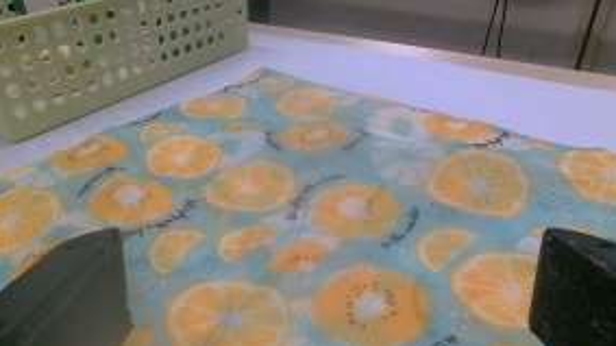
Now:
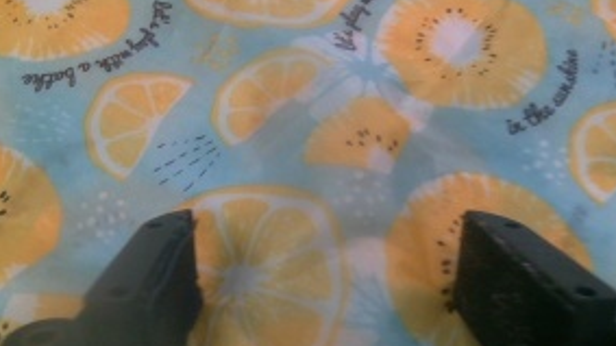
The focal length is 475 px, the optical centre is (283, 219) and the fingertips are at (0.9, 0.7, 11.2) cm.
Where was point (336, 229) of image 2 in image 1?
[284, 297]
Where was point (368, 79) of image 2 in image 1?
[302, 232]
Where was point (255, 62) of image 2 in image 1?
[241, 227]
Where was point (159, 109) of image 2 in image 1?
[187, 245]
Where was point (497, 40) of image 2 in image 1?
[374, 206]
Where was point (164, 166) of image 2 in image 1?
[187, 269]
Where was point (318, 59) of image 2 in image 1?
[275, 226]
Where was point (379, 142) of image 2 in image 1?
[306, 259]
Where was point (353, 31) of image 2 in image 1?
[296, 209]
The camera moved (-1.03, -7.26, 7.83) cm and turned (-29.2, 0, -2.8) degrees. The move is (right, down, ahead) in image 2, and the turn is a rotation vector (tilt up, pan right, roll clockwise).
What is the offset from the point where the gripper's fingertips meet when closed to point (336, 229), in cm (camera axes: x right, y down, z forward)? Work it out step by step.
Same point in image 1: (284, 297)
Lens distortion: small
With the camera's turn undone = (284, 297) rotated by (29.2, 0, 2.8) degrees = (286, 47)
Parallax in y = 47 - 229 = -182 px
Pixels from centre = 47 - 219 = -172 px
Depth = (focal length * move down - pixels from centre * move ahead) / parallax = (475 * (-7.26) - (-172) * 7.83) / (-182) = (-3448.5 - (-1346.76)) / (-182) = -2101.74 / (-182) = 11.5 cm
Right of the camera = (x - centre x) * depth / focal length = (336 - 283) * 11.5 / 475 = 1.3 cm
Down from the camera = (y - centre y) * depth / focal length = (229 - 219) * 11.5 / 475 = 0.2 cm
From the fingertips = (right, down, depth) - fingertips = (1.3, 0.2, 11.5) - (0.9, 0.7, 11.2) = (0.4, -0.5, 0.3) cm
Is that point where the fingertips would close? yes
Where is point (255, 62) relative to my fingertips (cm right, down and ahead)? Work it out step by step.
Same point in image 1: (241, 227)
Lens distortion: small
With the camera's turn undone = (241, 227) rotated by (29.2, 0, 2.8) degrees = (241, -39)
Parallax in y = -39 - 62 = -101 px
Pixels from centre = -39 - 219 = -258 px
Depth = (focal length * move down - pixels from centre * move ahead) / parallax = (475 * (-7.26) - (-258) * 7.83) / (-101) = (-3448.5 - (-2020.14)) / (-101) = -1428.36 / (-101) = 14.1 cm
Right of the camera = (x - centre x) * depth / focal length = (255 - 283) * 14.1 / 475 = -0.8 cm
Down from the camera = (y - centre y) * depth / focal length = (62 - 219) * 14.1 / 475 = -4.7 cm
From the fingertips = (right, down, depth) - fingertips = (-0.8, -4.7, 14.1) - (0.9, 0.7, 11.2) = (-1.7, -5.4, 2.9) cm
Is that point where the fingertips would close? no
